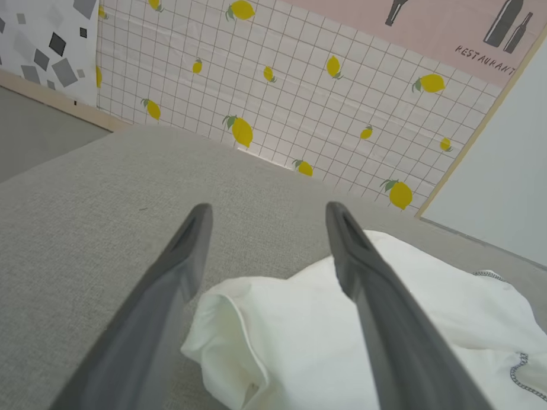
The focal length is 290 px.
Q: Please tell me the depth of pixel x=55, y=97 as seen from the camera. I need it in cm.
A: 105 centimetres
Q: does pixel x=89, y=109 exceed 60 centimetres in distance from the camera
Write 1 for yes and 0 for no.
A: 1
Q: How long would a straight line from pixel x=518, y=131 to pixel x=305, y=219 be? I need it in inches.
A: 40 inches
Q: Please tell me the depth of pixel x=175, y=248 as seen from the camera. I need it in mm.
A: 88 millimetres
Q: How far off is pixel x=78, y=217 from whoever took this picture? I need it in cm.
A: 27 centimetres
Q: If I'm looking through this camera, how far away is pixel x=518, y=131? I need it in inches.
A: 38 inches
